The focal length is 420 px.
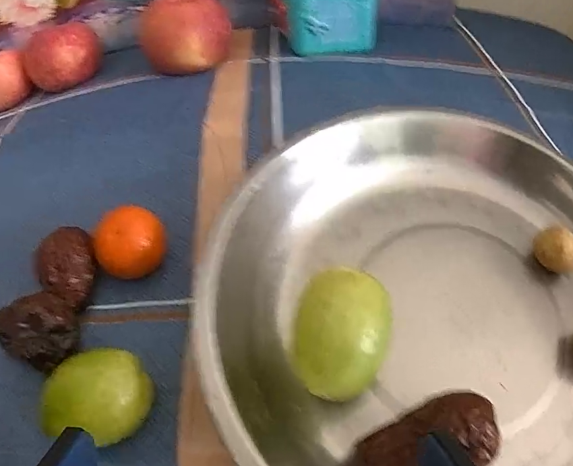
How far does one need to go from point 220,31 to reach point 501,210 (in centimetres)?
24.1

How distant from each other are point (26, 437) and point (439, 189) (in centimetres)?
24.8

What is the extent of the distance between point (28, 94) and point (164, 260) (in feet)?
0.965

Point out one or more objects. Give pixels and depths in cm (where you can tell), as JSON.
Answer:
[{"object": "teal box", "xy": [326, 6], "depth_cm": 29.3}, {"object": "dark brown fruit", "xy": [451, 427]}, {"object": "small orange", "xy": [129, 242], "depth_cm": 18.1}]

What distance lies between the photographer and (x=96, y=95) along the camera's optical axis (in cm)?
31.4

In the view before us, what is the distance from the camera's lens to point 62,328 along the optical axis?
156mm

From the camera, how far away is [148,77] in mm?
322

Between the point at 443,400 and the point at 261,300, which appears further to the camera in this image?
the point at 261,300

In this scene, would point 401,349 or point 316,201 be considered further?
point 316,201

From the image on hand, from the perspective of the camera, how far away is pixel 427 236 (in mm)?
205

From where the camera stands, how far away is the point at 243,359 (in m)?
0.149

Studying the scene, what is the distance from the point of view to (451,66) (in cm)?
31.7

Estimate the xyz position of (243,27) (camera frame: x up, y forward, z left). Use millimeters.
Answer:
(208, 379, 39)

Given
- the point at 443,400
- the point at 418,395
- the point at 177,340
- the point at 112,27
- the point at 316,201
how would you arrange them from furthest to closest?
the point at 112,27, the point at 316,201, the point at 177,340, the point at 418,395, the point at 443,400

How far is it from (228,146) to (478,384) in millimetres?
187

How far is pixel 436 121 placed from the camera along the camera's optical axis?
218 mm

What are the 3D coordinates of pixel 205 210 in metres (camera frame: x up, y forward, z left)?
(0.013, 0.219, 0.043)

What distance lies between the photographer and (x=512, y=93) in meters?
0.294
